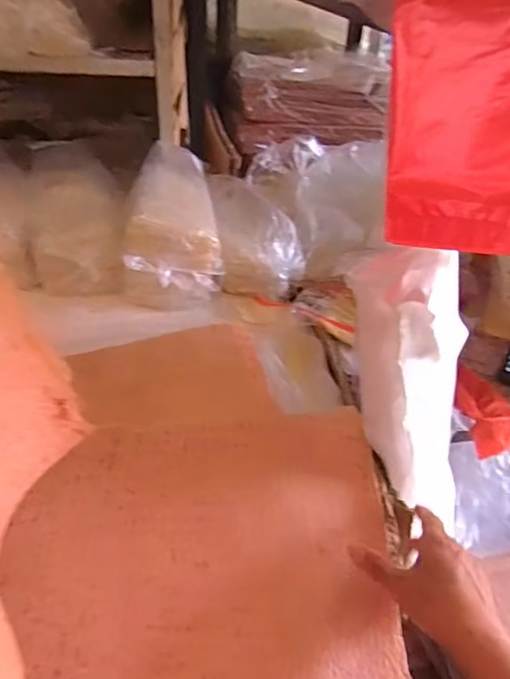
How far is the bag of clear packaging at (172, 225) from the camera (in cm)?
86.6
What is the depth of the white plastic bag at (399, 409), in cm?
51.2
